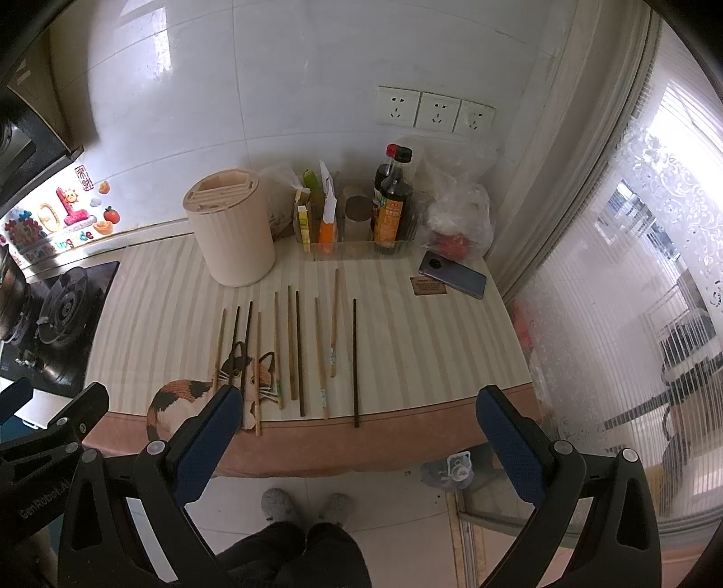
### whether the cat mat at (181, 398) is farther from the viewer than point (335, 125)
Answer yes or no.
No

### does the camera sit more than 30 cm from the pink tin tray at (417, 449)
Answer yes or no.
I can't find the pink tin tray in this picture.

